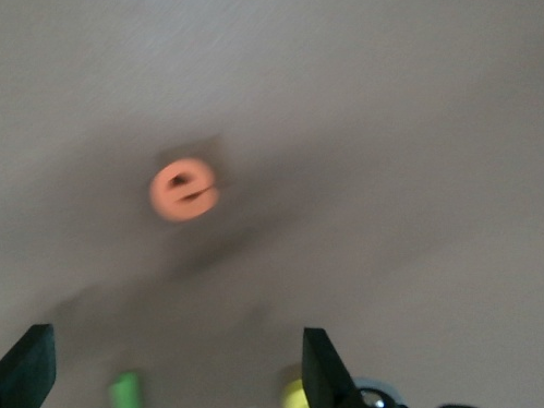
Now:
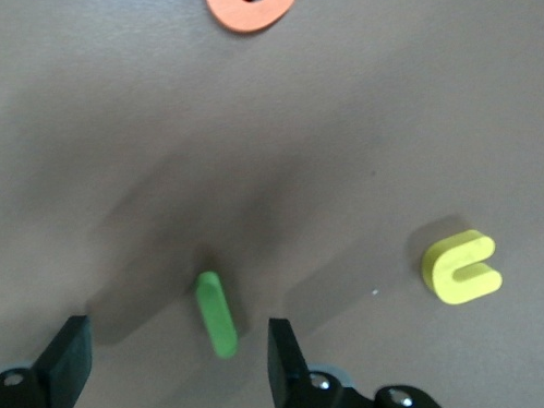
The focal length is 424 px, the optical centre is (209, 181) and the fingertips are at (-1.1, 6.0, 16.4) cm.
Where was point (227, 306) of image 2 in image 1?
[139, 400]
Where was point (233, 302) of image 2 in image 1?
[145, 398]
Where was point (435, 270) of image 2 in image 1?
[286, 402]
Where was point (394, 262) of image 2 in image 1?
[263, 389]
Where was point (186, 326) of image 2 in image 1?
out of view
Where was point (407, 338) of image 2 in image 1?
out of view
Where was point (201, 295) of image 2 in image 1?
[120, 388]
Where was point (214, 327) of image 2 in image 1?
out of view
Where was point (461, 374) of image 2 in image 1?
out of view
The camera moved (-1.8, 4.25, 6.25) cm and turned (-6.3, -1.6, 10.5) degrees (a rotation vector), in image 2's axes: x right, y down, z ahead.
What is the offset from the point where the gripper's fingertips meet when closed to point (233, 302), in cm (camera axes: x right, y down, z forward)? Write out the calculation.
Match in image 1: (145, 398)
Lens distortion: small
Without the rotation = (145, 398) rotated by (6.3, 1.6, -10.5) degrees = (194, 348)
Disparity in y = 348 − 302 = 46 px
Pixels from centre = 348 − 181 = 167 px
Depth = (focal length × move down − pixels from centre × move ahead) / disparity = (424 × 4.25 − 167 × 6.25) / 46 = (1802 − 1043.75) / 46 = 758.25 / 46 = 16.5 cm
Right of the camera = (x − centre x) × depth / focal length = (233 − 209) × 16.5 / 424 = 0.9 cm
Down from the camera = (y − centre y) × depth / focal length = (302 − 181) × 16.5 / 424 = 4.7 cm
From the fingertips = (right, down, depth) − fingertips = (0.9, 4.7, 16.5) − (-1.1, 6.0, 16.4) = (2.0, -1.3, 0.1) cm
Between the fingers? maybe
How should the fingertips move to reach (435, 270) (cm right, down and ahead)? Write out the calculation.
Match in image 1: (286, 402)
Lens distortion: small
Without the rotation = (286, 402) rotated by (6.3, 1.6, -10.5) degrees = (328, 329)
Disparity in x = 328 − 435 = -107 px
Pixels from centre = 328 − 209 = 119 px
Depth = (focal length × move right − pixels from centre × move ahead) / disparity = (424 × (-1.8) − 119 × 6.25) / (-107) = (-763.2 − 743.75) / (-107) = -1506.95 / (-107) = 14.1 cm
Right of the camera = (x − centre x) × depth / focal length = (435 − 209) × 14.1 / 424 = 7.5 cm
Down from the camera = (y − centre y) × depth / focal length = (270 − 181) × 14.1 / 424 = 3.0 cm
From the fingertips = (right, down, depth) − fingertips = (7.5, 3.0, 14.1) − (-1.1, 6.0, 16.4) = (8.6, -3.0, -2.3) cm
Between the fingers? no
